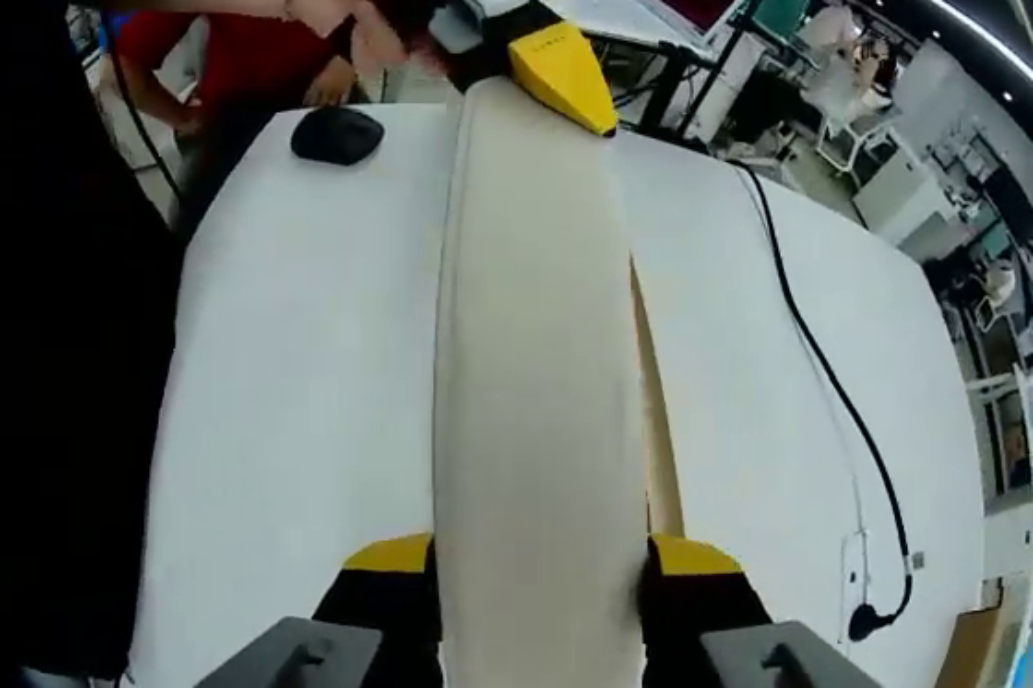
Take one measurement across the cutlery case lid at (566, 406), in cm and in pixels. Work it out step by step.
Real size ~ 5.9 cm
Endpoints: (434, 406), (644, 406)
Size in pixels = 644 - 434 = 210 px
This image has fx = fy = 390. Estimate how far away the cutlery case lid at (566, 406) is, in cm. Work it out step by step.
Distance = focal length * real size / size in pixels = 390 * 5.9 / 210 = 11.0 cm
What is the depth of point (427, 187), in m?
0.286
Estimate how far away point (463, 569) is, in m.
0.086
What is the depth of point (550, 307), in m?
0.109
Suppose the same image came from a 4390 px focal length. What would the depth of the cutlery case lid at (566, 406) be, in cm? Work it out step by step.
Distance = focal length * real size / size in pixels = 4390 * 5.9 / 210 = 123.3 cm
